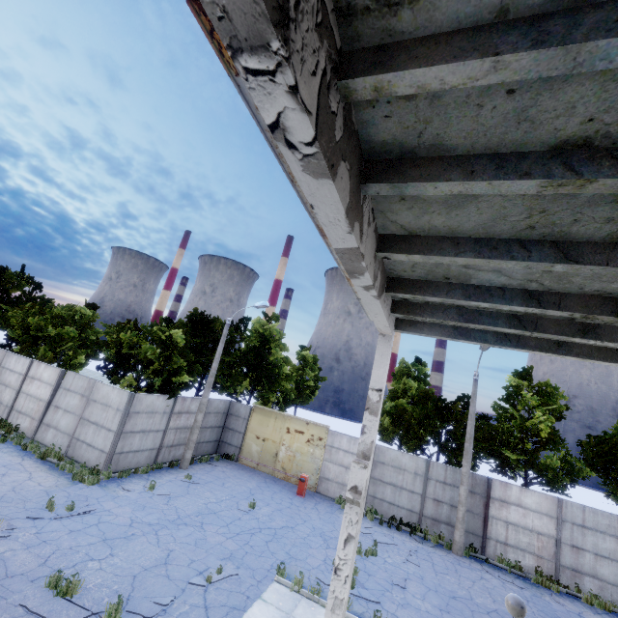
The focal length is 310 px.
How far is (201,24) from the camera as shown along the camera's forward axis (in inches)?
74.4

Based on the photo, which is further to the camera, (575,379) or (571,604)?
(575,379)

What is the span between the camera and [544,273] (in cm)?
411

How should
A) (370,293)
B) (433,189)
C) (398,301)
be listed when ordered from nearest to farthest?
(433,189) < (370,293) < (398,301)

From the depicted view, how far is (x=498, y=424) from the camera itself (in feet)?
68.1

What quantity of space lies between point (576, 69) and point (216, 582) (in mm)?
12621

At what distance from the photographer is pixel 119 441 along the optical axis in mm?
14664

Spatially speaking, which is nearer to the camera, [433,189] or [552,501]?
[433,189]

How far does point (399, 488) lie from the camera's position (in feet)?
57.2

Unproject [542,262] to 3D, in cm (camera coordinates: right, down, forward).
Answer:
(261, -52, 346)

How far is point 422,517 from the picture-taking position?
54.8 feet

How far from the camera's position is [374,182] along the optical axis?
118 inches

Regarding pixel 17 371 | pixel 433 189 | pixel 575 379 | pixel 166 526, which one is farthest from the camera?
pixel 575 379

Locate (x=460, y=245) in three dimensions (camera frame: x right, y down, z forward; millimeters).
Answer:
(1866, -781, 3816)

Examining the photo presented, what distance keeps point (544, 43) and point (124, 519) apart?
49.9 ft

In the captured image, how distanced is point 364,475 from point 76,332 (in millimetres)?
23687

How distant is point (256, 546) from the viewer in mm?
11477

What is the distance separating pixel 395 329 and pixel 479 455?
53.6 ft

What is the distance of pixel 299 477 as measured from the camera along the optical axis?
19.4m

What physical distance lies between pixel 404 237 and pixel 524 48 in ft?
7.85

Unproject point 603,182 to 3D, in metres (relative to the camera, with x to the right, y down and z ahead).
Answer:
(2.26, -0.97, 2.37)

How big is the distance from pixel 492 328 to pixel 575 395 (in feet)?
282

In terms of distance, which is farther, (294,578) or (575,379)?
(575,379)
